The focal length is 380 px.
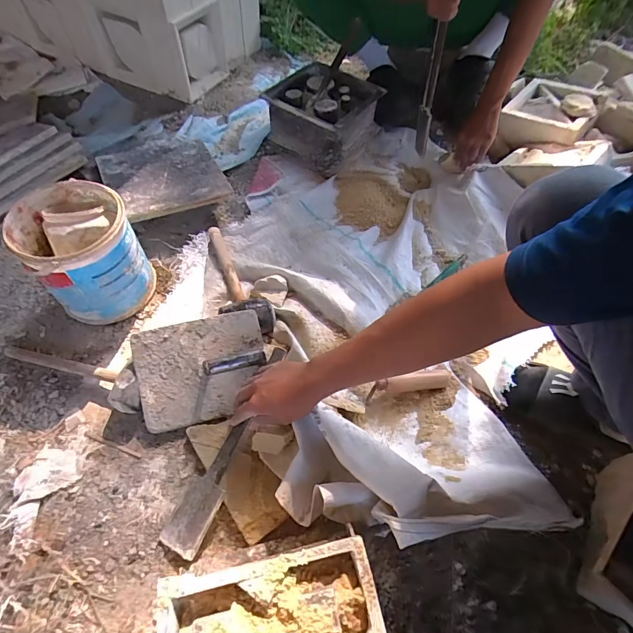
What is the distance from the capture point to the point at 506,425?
0.644m

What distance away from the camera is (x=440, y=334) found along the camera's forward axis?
409 mm

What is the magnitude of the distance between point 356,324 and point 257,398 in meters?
0.287

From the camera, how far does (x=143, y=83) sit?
1055 millimetres

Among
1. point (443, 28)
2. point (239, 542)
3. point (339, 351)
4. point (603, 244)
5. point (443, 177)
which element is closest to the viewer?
point (603, 244)

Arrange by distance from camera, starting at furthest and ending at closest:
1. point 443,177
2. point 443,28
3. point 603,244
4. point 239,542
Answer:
1. point 443,177
2. point 443,28
3. point 239,542
4. point 603,244

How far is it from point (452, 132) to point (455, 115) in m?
0.048

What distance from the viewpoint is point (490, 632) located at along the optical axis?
504 mm

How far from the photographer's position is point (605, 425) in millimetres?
593

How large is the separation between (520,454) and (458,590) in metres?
0.222

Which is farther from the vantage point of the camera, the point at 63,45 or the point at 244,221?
the point at 63,45

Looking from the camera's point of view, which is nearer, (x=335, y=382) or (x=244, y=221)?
(x=335, y=382)

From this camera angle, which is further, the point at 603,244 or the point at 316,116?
the point at 316,116

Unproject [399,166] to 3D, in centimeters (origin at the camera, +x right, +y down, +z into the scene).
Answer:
(23.0, -41.7, 105.6)

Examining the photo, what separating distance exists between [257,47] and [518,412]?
1.236 meters

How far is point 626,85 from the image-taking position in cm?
119.0

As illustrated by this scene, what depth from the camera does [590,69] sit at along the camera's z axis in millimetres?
1279

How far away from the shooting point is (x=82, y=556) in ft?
1.727

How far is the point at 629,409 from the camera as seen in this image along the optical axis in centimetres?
40.1

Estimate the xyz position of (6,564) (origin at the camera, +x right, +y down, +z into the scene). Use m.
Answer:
(-0.409, 0.327, 0.501)

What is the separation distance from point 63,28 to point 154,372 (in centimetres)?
105.9

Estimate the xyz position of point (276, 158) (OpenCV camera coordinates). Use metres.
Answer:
(-0.105, -0.416, 1.001)

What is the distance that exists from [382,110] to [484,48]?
423 millimetres
